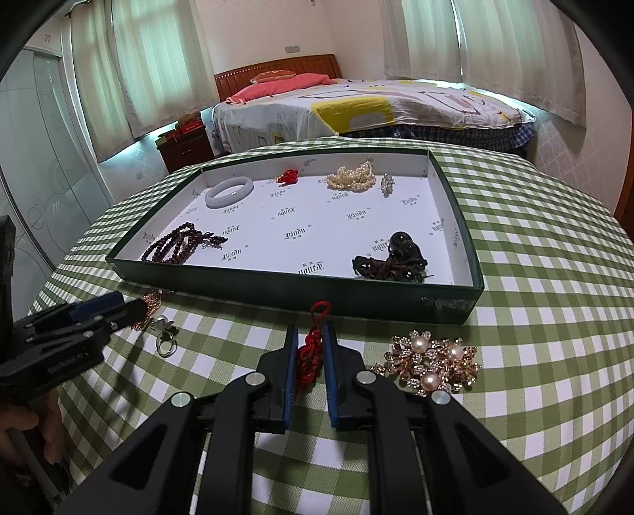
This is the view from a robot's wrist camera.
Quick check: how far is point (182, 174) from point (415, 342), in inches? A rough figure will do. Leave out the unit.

21

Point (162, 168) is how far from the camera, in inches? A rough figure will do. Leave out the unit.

79

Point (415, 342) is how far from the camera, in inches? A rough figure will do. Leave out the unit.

4

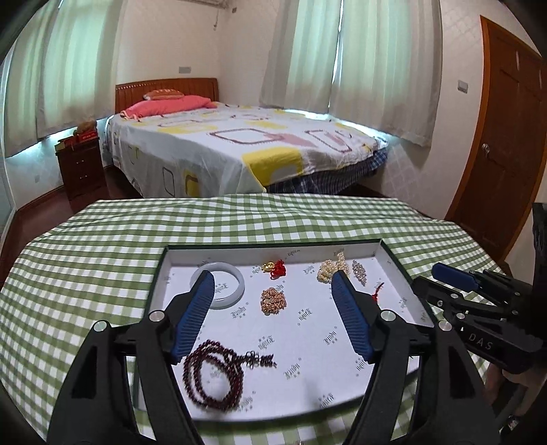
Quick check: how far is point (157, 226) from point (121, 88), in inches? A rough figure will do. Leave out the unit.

87

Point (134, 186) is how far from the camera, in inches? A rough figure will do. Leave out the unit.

44

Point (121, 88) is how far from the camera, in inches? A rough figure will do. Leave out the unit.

55

